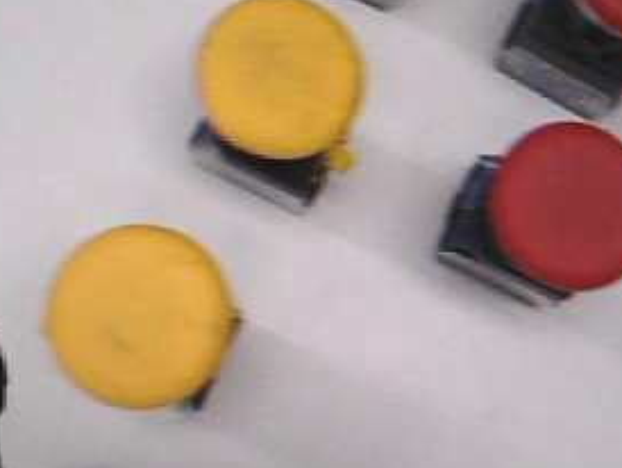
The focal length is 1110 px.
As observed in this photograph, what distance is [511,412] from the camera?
1.022 feet

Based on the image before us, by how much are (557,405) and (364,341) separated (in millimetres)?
57

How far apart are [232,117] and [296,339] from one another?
87mm

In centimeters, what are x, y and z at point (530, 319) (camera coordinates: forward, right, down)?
(31.7, 6.3, 2.4)

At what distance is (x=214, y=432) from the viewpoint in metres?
0.305

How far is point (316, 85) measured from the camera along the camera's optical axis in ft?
0.811

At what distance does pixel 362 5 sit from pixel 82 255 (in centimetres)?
13.1

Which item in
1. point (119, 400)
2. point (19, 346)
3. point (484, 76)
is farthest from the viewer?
point (484, 76)

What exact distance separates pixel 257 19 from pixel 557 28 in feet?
0.296

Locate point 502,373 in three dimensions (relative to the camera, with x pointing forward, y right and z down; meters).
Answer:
(0.313, 0.054, 0.039)

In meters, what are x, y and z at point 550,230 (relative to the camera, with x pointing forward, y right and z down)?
(0.246, 0.054, -0.001)

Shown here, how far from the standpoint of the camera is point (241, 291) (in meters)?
0.312

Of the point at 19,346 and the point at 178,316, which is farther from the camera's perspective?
the point at 19,346

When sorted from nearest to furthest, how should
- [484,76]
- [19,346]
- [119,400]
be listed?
[119,400], [19,346], [484,76]

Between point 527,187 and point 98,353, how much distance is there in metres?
0.099

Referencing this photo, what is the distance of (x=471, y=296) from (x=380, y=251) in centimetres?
2.9

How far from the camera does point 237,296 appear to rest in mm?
312

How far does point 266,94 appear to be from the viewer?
0.246 metres

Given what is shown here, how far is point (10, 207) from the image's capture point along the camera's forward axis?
12.28 inches

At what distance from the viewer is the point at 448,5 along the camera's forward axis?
1.085 feet

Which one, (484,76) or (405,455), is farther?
(484,76)

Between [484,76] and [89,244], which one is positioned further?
[484,76]

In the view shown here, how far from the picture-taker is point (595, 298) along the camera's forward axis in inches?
12.55
